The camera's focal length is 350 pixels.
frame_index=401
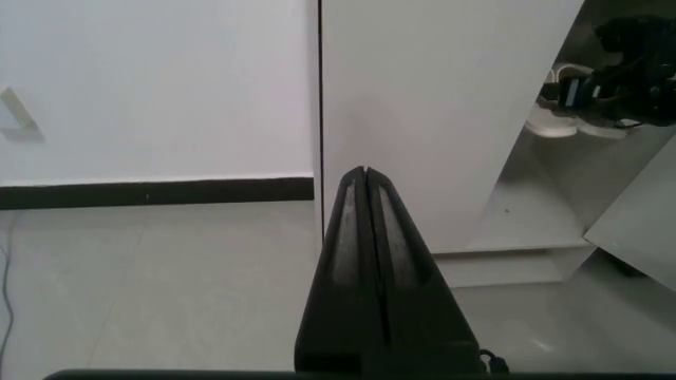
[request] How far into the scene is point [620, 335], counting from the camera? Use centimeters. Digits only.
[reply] 54.7
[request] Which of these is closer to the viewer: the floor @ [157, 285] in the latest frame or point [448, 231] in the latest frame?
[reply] point [448, 231] in the latest frame
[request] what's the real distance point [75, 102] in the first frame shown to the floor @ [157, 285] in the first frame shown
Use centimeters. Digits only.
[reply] 32.0
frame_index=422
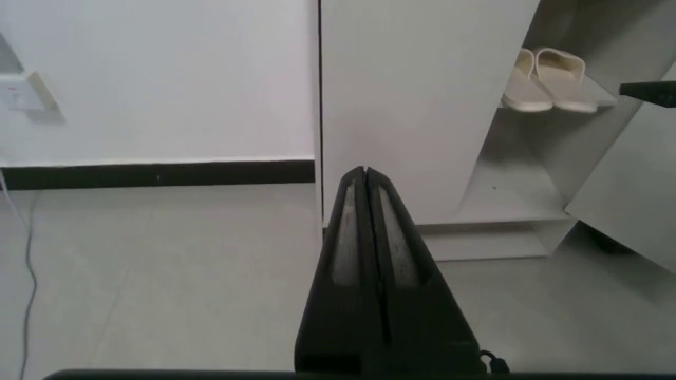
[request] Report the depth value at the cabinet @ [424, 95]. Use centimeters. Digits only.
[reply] 37.8
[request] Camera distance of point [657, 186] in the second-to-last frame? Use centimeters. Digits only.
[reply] 39.9
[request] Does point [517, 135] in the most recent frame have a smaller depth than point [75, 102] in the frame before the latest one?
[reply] no
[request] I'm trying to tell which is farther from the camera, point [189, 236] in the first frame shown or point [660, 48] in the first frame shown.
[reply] point [189, 236] in the first frame shown
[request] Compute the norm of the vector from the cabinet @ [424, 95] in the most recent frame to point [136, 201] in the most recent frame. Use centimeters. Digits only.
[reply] 61.5
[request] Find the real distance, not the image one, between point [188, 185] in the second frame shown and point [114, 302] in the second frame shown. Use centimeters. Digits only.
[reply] 26.2
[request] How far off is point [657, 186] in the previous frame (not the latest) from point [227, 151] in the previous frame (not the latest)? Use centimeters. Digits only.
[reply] 61.8
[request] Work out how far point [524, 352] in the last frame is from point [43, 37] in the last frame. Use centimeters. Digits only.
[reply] 90.0
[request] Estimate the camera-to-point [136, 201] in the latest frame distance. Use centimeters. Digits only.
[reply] 70.1
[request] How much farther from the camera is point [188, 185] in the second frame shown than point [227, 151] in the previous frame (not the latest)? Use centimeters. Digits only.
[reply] 11.4
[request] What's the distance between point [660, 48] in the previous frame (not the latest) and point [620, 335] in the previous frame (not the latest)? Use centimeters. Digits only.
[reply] 47.6
